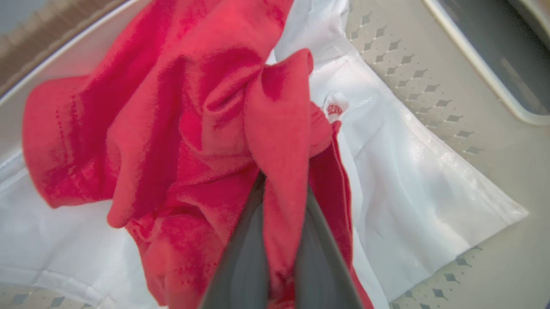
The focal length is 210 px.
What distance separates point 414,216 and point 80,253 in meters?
0.234

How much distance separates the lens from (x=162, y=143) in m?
0.100

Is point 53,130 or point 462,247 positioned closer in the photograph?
point 53,130

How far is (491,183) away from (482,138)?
0.030 metres

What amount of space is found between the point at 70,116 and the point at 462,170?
23.0 cm

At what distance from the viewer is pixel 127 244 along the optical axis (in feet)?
0.490

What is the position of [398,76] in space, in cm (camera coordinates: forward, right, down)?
(15.2, 9.0, -5.2)

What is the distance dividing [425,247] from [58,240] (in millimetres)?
240

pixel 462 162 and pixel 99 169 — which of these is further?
pixel 462 162

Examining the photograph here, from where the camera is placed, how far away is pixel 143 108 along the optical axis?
9.0 centimetres

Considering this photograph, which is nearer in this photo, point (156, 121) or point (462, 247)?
point (156, 121)

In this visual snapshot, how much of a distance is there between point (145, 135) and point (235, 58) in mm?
54

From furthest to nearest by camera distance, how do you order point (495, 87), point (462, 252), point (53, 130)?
point (462, 252) > point (495, 87) > point (53, 130)

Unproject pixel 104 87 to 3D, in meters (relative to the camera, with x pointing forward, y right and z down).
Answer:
(0.092, -0.078, -0.027)

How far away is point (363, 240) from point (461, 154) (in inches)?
3.63

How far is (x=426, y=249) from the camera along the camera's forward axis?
0.142 meters

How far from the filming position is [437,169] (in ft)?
0.495

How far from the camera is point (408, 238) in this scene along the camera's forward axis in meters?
0.149

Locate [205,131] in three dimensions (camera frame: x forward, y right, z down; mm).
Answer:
(90, -30, -7)

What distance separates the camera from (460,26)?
0.105 metres

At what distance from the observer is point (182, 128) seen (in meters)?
0.098

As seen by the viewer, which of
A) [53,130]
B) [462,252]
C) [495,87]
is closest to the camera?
[53,130]

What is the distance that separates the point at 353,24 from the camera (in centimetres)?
14.3
